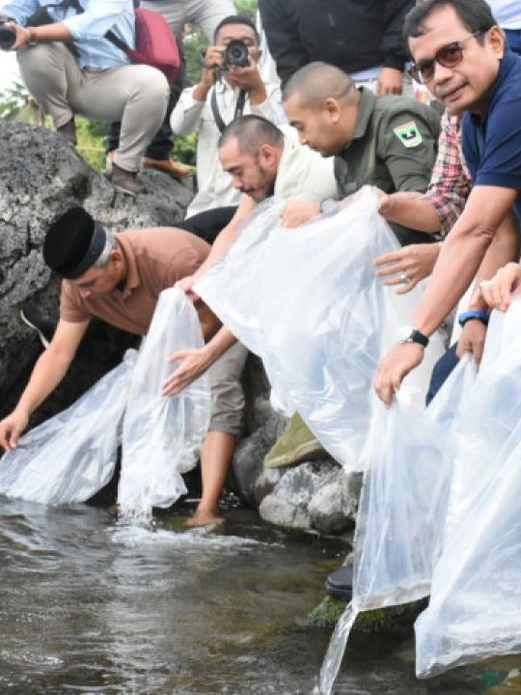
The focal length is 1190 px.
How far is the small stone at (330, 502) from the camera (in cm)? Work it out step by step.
Endpoints: (337, 470), (337, 535)
Real size ≈ 26.8 cm
Size in the image = 535 − 470 = 65 px
Distance = focal length × real size ÷ size in the image = 1190 × 26.8 ÷ 65 = 490.6 cm
